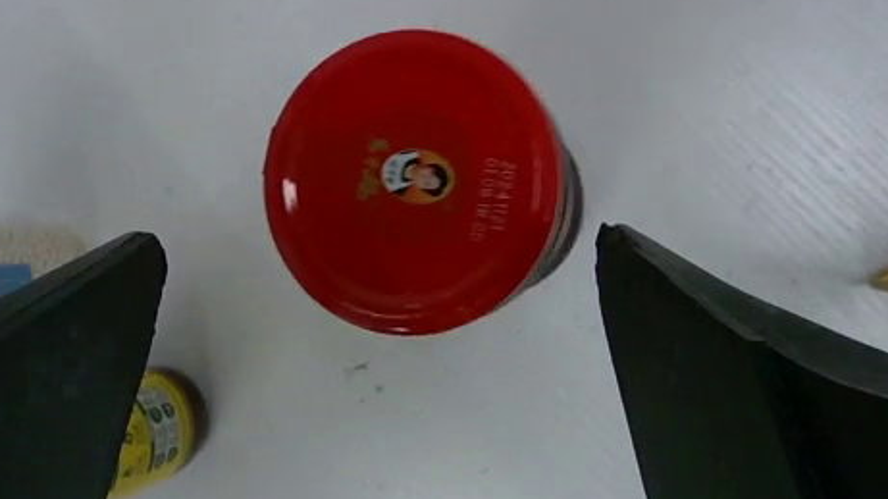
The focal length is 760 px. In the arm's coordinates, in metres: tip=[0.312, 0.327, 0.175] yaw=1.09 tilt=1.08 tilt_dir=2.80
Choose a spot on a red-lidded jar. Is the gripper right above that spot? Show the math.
Red-lidded jar: at (424, 180)
Spot straight below the gripper: (391, 247)
Gap right in the picture ≈ 0.008 m
Gap up in the picture ≈ 0.013 m
Picture right, in the arm's axes = (cos(yaw), sin(yaw)) = (cos(1.09), sin(1.09)) = (0.462, 0.887)
Picture up, in the arm's axes = (-sin(yaw), cos(yaw)) = (-0.887, 0.462)
Move = gap right × picture right + gap up × picture up = 0.008 × (0.462, 0.887) + 0.013 × (-0.887, 0.462) = (-0.008, 0.013) m
Target = tip + move = (0.312, 0.327) + (-0.008, 0.013) = (0.304, 0.340) m
Distance to move = √((-0.008)² + 0.013²) = 0.015 m
Lined up (within 0.02 m)? 0.015 < 0.02, so yes
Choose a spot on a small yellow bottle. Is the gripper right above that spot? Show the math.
Small yellow bottle: at (166, 428)
Spot straight below the gripper: (391, 247)
Gap right in the picture ≈ -0.120 m
Gap up in the picture ≈ -0.059 m
Picture right, in the arm's axes = (cos(yaw), sin(yaw)) = (cos(1.09), sin(1.09)) = (0.462, 0.887)
Picture up, in the arm's axes = (-sin(yaw), cos(yaw)) = (-0.887, 0.462)
Move = gap right × picture right + gap up × picture up = -0.120 × (0.462, 0.887) + (-0.059) × (-0.887, 0.462) = (-0.003, -0.134) m
Target = tip + move = (0.312, 0.327) + (-0.003, -0.134) = (0.309, 0.193) m
Distance to move = √((-0.003)² + (-0.134)²) = 0.134 m
Lined up (within 0.02 m)? 0.134 ≥ 0.02, so no
